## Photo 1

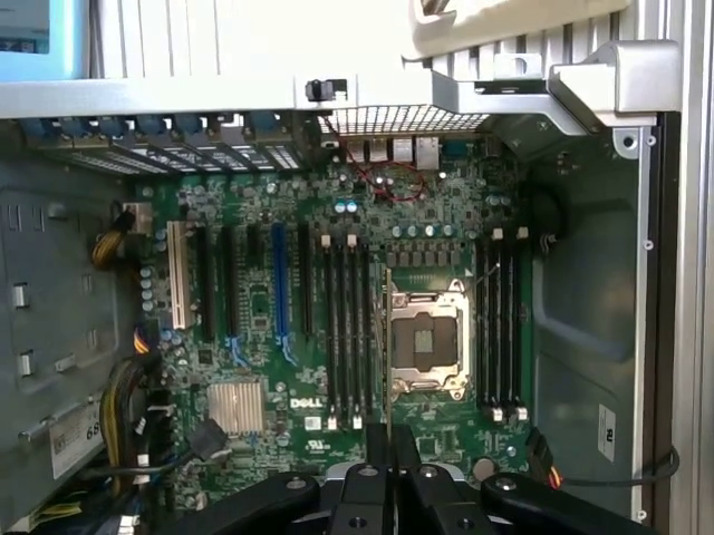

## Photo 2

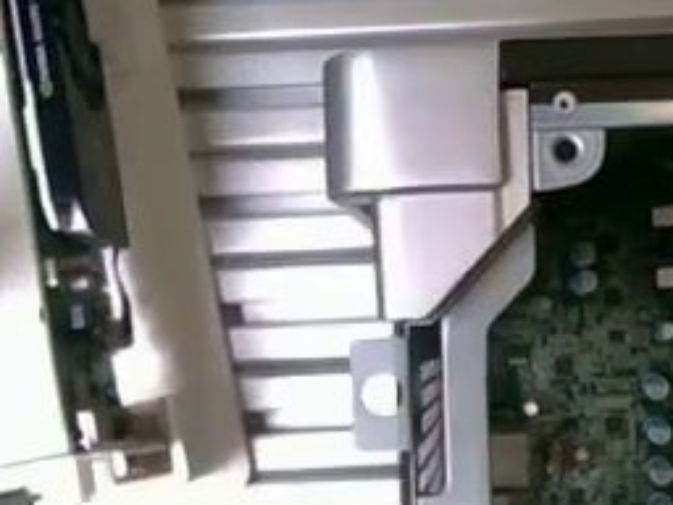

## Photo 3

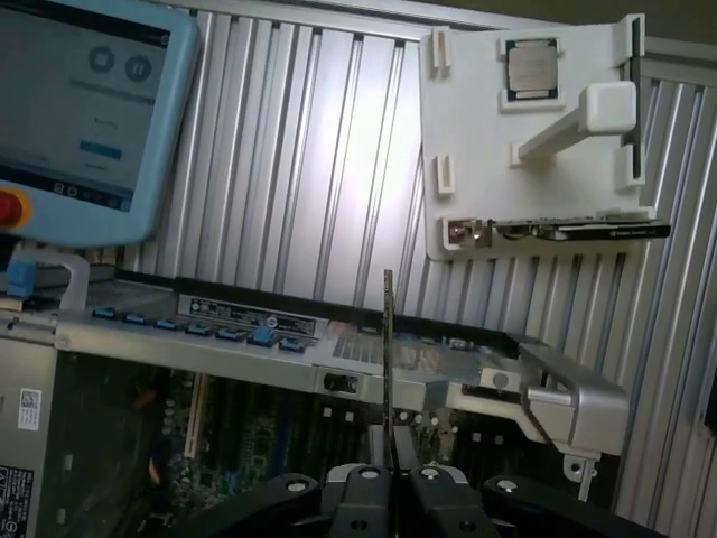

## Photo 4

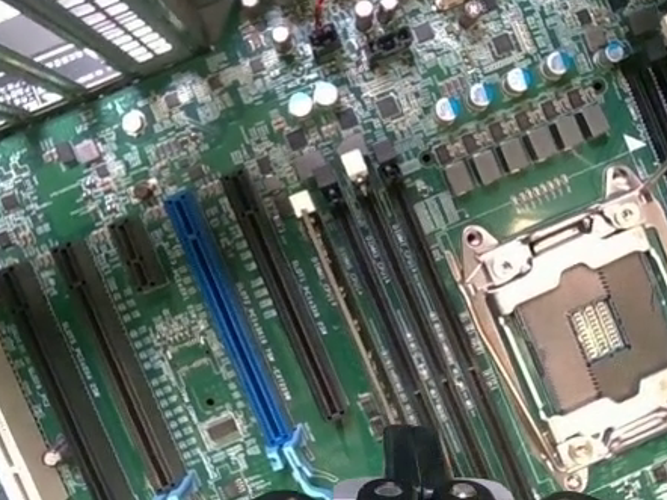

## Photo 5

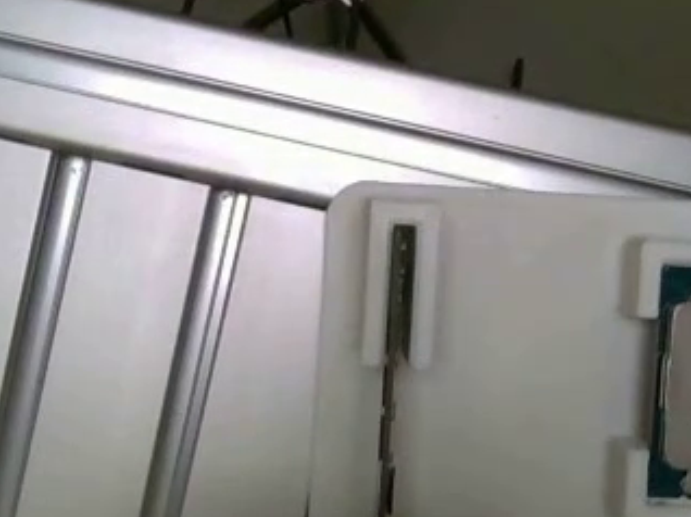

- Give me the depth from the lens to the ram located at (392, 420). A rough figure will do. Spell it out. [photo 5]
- eight inches
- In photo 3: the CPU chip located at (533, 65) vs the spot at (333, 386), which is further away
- the CPU chip located at (533, 65)
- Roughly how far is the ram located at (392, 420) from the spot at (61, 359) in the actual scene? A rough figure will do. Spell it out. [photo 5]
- three inches
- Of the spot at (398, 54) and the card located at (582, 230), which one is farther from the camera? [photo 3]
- the spot at (398, 54)
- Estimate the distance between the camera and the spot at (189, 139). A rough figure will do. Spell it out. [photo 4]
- eight inches
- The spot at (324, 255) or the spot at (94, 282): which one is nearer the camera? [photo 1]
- the spot at (94, 282)
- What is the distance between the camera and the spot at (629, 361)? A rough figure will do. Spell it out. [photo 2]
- fourteen inches
